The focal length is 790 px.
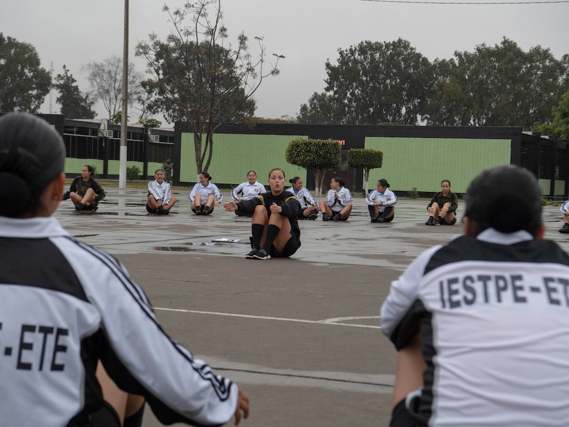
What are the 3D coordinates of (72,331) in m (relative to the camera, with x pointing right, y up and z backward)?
(-0.57, -0.32, -2.14)

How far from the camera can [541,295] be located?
2.37 m

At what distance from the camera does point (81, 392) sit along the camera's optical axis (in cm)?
221

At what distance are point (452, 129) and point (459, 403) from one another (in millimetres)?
48515

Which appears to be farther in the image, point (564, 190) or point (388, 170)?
point (564, 190)

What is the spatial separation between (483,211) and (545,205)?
139 feet

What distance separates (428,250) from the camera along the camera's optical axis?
2.61 m

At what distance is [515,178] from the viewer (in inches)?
98.1

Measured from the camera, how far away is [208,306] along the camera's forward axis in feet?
24.2

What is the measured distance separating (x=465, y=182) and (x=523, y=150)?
439 cm

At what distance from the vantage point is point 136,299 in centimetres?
221

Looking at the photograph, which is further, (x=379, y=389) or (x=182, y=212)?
(x=182, y=212)

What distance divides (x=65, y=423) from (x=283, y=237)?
9.48 m

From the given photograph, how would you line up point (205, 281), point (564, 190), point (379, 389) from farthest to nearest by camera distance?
point (564, 190) > point (205, 281) > point (379, 389)

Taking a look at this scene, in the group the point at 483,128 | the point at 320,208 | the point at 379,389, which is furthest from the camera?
the point at 483,128

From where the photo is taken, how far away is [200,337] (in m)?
5.99

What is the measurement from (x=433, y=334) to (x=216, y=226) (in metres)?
16.6

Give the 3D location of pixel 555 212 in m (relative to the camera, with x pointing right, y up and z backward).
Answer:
(11.43, 0.02, -33.53)

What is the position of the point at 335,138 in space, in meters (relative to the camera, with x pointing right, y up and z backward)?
(3.38, 5.03, -52.91)

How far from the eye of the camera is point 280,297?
8.00m

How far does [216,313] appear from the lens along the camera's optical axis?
23.0 ft

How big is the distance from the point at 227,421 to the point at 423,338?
2.18ft

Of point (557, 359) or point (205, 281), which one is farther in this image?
point (205, 281)
